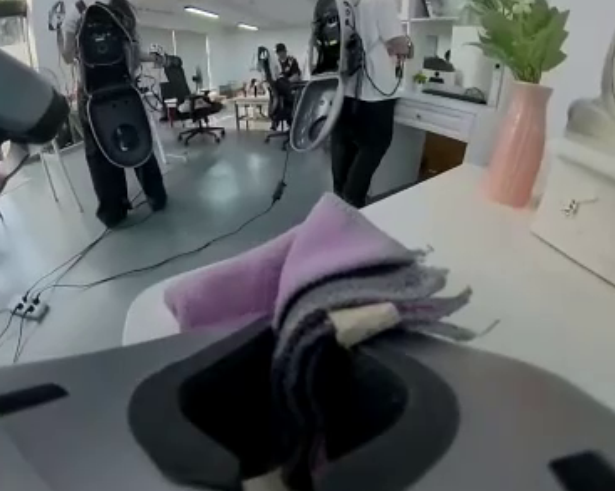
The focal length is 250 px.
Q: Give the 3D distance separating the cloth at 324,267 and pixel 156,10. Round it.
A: About 5.8 m
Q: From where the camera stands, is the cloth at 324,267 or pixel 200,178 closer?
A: The cloth at 324,267
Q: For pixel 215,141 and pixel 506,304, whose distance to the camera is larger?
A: Pixel 215,141
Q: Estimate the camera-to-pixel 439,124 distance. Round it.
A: About 1.1 m
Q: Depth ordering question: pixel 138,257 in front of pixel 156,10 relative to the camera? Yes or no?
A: Yes
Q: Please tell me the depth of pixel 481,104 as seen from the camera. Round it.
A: About 1.2 m
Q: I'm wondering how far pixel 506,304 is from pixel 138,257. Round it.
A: About 1.6 m
